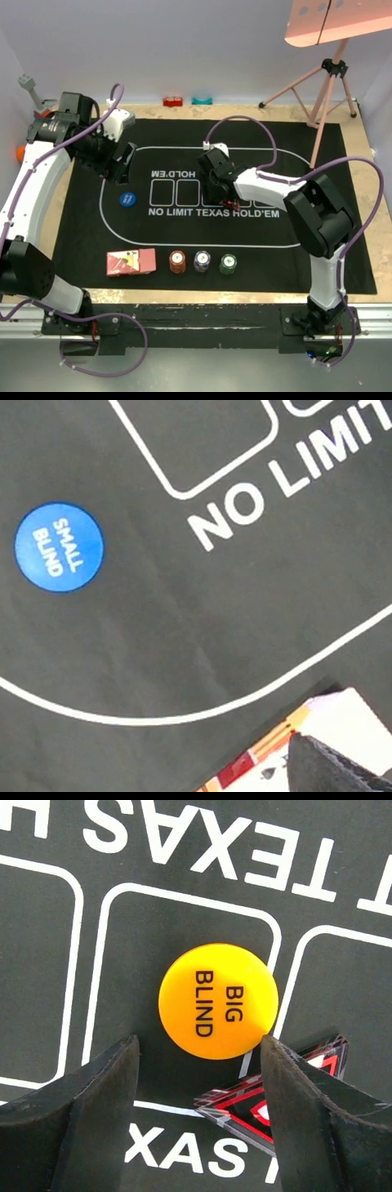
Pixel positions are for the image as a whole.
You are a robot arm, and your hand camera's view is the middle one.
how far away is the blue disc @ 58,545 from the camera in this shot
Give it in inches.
12.8 inches
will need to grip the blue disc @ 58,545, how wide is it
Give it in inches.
2.0 inches
